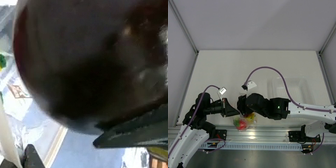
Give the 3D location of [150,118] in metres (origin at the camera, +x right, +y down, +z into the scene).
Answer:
(0.022, 0.012, 0.120)

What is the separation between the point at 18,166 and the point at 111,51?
0.050 meters

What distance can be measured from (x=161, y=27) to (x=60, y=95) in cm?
4.1

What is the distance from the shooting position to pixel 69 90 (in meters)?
0.122

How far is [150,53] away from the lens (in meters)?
0.117

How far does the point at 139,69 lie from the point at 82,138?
58.4cm

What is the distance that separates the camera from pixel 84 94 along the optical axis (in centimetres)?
12.2

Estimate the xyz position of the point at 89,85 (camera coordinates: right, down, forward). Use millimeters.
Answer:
(1, 1, 120)

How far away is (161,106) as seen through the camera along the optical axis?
0.398ft

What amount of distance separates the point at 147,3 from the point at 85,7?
2.1cm

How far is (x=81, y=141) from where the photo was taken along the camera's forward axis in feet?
2.241

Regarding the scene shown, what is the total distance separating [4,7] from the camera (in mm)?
503

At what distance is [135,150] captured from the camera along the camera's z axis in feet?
3.292

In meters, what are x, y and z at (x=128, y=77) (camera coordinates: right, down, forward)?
(0.015, -0.002, 0.118)

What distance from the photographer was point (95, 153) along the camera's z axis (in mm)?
739

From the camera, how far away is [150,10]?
0.116 m

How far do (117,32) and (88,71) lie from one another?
0.64 inches
